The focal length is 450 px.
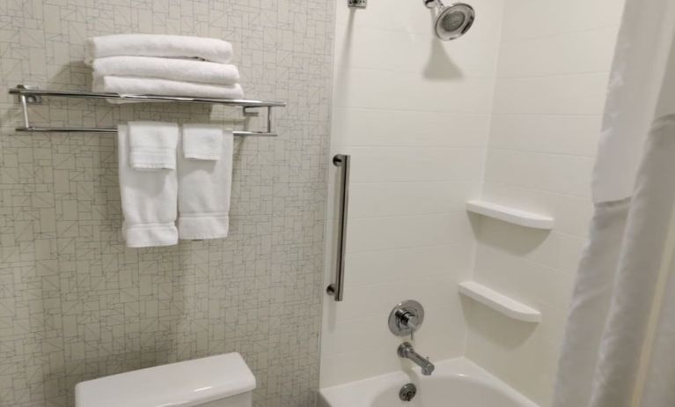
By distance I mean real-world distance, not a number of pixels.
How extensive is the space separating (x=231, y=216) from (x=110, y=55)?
0.64 meters

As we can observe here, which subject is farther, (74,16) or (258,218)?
(258,218)

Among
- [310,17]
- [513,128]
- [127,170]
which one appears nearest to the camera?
[127,170]

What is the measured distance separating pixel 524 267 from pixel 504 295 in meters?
0.18

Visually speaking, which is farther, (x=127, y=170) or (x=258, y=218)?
(x=258, y=218)

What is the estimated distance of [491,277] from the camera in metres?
2.07

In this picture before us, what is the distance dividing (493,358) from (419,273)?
55 cm

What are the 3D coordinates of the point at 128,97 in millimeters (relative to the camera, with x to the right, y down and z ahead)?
(-567, -288, 1213)

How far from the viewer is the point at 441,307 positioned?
2.13 metres

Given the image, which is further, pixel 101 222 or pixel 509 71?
pixel 509 71

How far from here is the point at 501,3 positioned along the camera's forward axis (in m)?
1.94

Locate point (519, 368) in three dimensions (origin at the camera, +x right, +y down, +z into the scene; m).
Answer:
(0.80, 0.73, 1.97)

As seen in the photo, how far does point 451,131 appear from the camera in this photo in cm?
196

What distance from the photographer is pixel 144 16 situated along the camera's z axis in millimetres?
1362

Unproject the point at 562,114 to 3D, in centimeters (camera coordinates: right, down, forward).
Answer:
(86, -34, 171)

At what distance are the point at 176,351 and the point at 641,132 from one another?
1564 mm

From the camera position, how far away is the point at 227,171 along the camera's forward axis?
1427 mm

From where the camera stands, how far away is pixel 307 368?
1857 millimetres

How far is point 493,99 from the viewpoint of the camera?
2.01 meters

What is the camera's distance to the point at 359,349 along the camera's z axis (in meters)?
1.96

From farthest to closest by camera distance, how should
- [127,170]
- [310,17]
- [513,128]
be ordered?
1. [513,128]
2. [310,17]
3. [127,170]

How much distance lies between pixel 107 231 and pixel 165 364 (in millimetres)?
522

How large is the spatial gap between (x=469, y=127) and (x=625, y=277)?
165 centimetres
